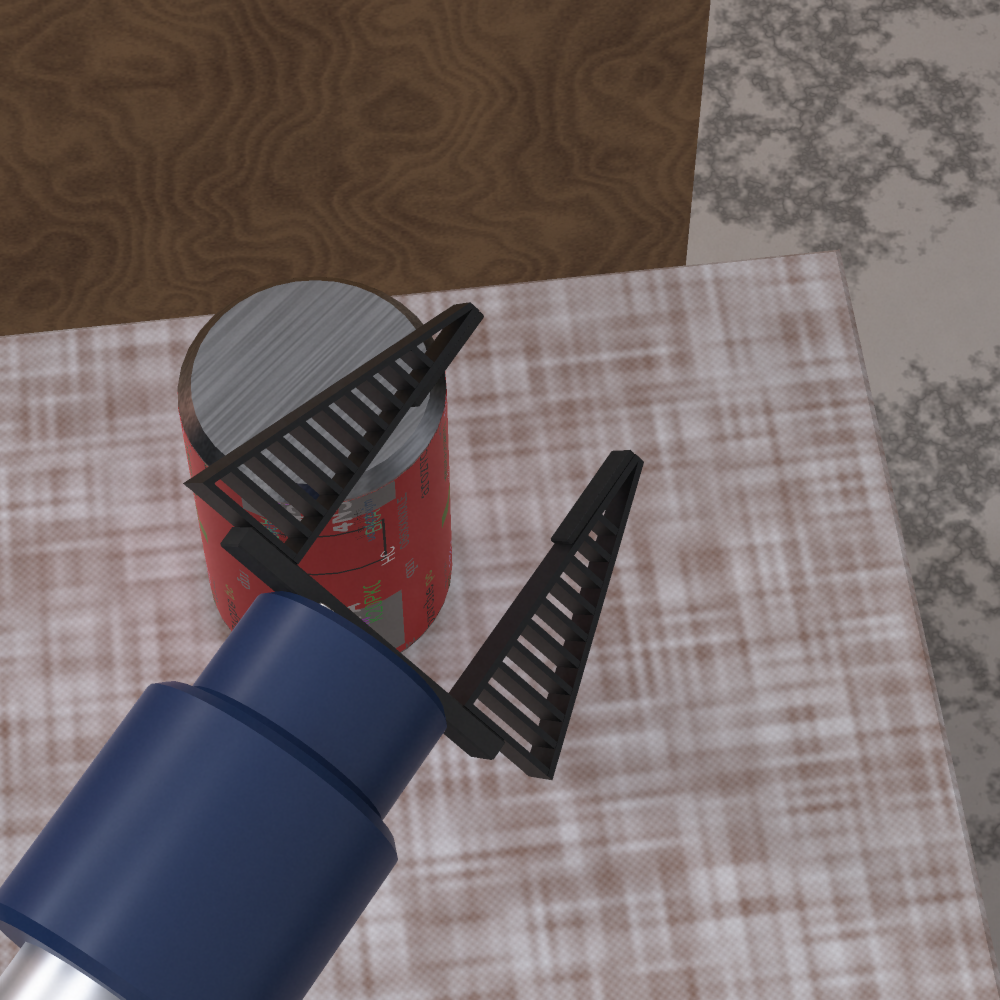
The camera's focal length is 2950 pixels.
Query: Where along the depth axis is the spot at (354, 599), counting from the camera in mm? No need to be exact. Format: JSON
Result: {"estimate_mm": 844}
Query: Depth estimate for the spot at (330, 714), please. In mm, please. No need to be exact. Format: JSON
Result: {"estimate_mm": 685}
Query: What distance separates the spot at (339, 290) from the camera in mm? No need to be exact. Format: JSON
Result: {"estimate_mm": 824}
Query: Is the spot at (857, 46) more distant from the camera than 1100 mm? Format: JSON
Result: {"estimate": true}
